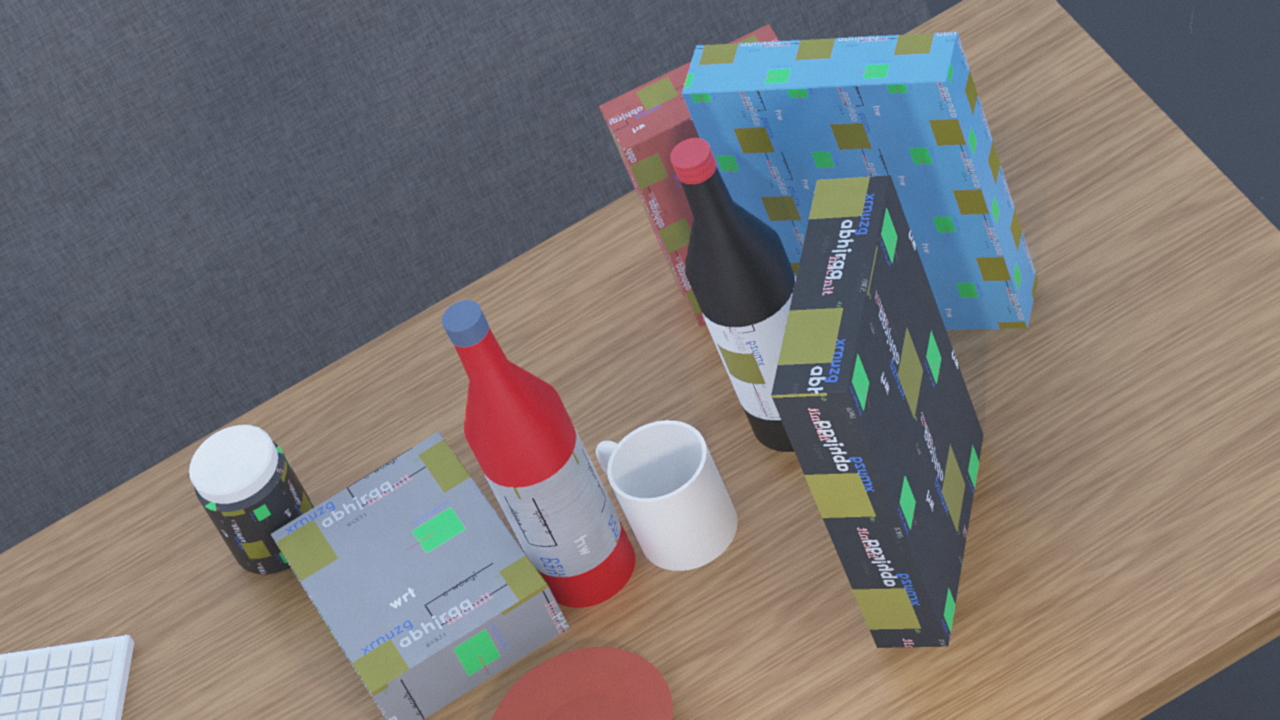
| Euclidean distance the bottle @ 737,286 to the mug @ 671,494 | 0.16 m |
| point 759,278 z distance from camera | 2.65 m |
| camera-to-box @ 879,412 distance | 2.48 m |
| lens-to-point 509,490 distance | 2.64 m |
